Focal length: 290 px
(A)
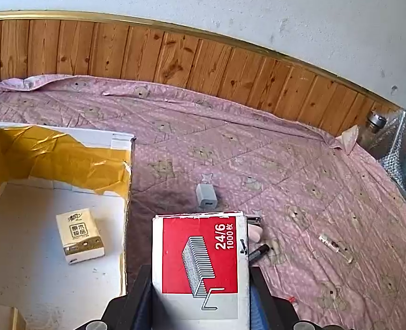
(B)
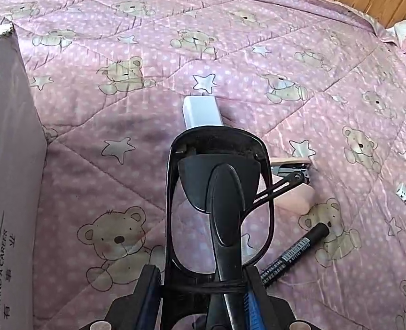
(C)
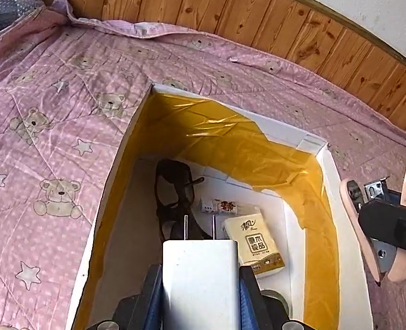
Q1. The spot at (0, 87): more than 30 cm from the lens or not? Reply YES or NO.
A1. YES.

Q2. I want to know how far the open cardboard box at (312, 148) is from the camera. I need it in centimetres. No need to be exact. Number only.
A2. 34

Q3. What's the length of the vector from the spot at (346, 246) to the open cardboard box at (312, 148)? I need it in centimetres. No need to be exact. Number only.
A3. 14

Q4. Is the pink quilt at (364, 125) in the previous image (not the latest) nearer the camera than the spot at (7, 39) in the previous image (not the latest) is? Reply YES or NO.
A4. NO.

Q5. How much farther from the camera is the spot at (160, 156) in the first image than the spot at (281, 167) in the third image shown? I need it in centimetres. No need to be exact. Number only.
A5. 21

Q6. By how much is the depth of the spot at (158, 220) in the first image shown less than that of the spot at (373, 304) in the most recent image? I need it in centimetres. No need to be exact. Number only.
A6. 22

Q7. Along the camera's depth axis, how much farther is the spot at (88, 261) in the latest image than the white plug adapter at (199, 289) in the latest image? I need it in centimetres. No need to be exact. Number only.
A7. 6

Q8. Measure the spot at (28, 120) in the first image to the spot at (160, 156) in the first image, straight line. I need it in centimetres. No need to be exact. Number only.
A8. 32

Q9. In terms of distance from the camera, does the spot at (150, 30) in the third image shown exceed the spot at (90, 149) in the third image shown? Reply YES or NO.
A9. YES.

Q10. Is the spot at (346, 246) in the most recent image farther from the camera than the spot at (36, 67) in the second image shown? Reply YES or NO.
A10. NO.

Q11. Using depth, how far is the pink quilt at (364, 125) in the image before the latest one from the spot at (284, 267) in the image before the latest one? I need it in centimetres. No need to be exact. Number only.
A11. 24

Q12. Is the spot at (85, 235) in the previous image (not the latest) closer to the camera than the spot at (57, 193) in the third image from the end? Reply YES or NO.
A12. YES.

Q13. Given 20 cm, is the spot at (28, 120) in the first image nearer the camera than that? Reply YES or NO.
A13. NO.

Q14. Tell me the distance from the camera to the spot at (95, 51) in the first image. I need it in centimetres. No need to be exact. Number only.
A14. 69

